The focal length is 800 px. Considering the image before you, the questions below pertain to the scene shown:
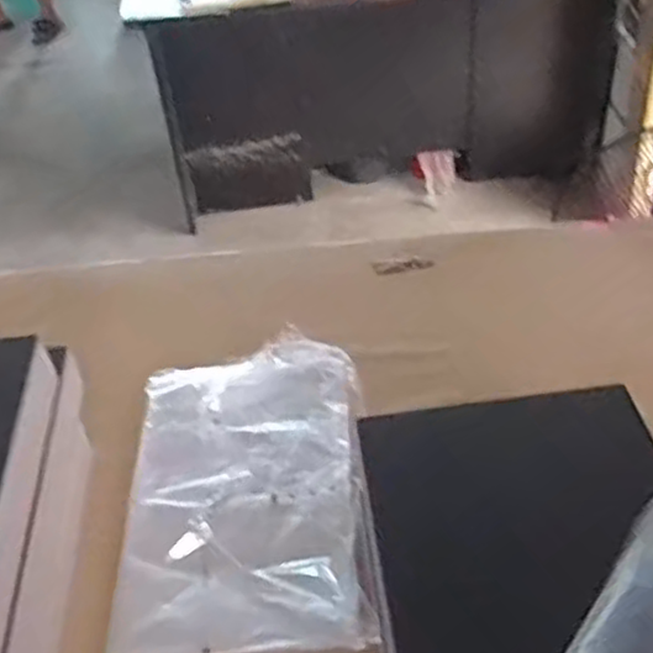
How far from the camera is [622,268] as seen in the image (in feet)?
3.429

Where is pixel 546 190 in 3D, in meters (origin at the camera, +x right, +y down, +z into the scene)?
(0.795, -0.491, 2.847)

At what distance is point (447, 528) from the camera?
0.825 meters

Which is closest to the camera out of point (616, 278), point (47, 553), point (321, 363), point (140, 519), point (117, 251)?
point (47, 553)

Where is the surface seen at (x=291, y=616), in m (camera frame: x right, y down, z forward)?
(-0.030, 0.253, 0.712)

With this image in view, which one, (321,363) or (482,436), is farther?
(321,363)

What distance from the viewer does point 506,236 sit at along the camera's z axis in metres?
1.108

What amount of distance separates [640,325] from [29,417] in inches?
28.63

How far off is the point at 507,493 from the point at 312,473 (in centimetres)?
19.9

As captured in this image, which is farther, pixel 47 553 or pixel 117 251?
pixel 117 251

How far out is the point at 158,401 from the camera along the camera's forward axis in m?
0.915

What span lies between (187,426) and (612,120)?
7.231 ft

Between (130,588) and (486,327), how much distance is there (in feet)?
1.917

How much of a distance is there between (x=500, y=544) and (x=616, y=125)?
6.990 feet

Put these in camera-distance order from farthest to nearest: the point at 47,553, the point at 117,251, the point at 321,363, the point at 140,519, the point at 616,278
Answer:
the point at 117,251 → the point at 616,278 → the point at 321,363 → the point at 140,519 → the point at 47,553

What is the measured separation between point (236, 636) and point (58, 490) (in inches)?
8.79

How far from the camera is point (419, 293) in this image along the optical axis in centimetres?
109.7

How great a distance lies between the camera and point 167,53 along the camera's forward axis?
2.560 metres

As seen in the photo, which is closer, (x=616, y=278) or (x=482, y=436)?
(x=482, y=436)

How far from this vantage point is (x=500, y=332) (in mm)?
1091

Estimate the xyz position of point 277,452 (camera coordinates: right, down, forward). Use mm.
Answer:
(-51, 131, 847)

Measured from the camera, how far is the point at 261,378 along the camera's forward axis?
0.907 m

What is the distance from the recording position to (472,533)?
823 millimetres
